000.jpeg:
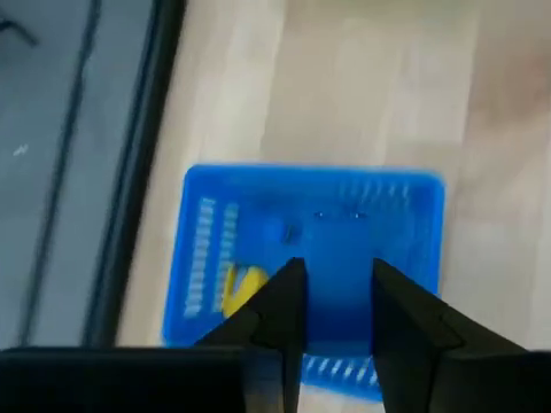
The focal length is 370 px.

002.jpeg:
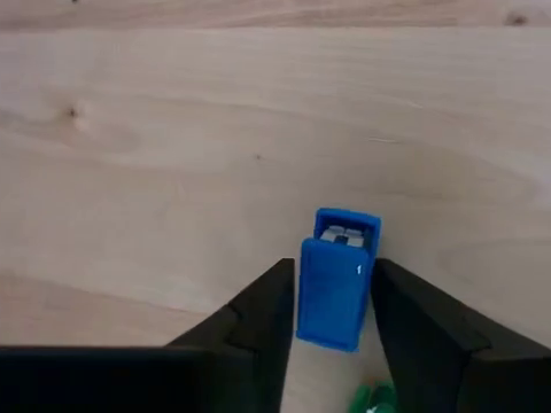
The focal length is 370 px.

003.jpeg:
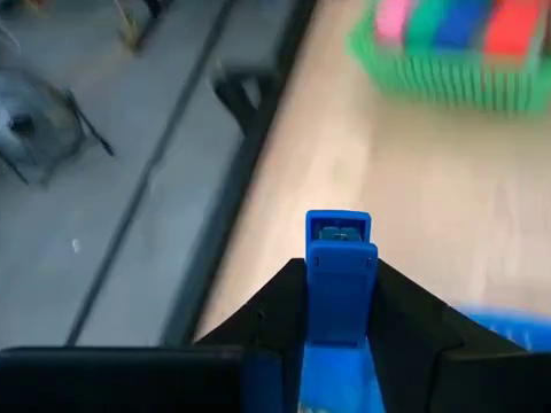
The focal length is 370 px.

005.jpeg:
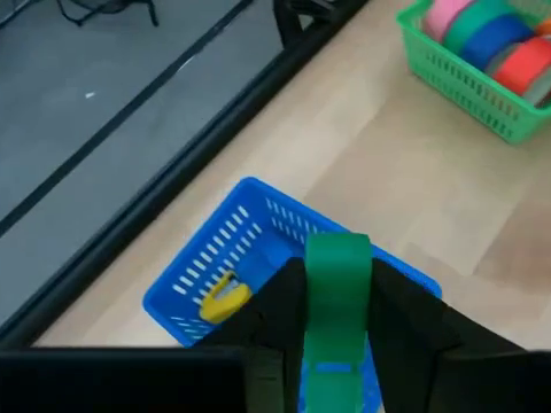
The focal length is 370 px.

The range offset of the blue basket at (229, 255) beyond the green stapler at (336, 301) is 0.191 m.
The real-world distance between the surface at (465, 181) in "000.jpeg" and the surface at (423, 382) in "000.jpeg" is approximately 0.189 m.
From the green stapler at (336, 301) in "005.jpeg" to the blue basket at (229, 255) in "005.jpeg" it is 0.198 m.
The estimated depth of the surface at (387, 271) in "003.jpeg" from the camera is 0.093 m.
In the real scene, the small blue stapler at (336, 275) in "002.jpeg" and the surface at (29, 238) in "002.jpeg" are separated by 0.117 m, point to point.
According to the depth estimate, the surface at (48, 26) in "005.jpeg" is 2.177 m from the camera.
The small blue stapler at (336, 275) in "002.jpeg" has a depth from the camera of 0.091 m.
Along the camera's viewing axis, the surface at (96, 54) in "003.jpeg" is 2.679 m out.
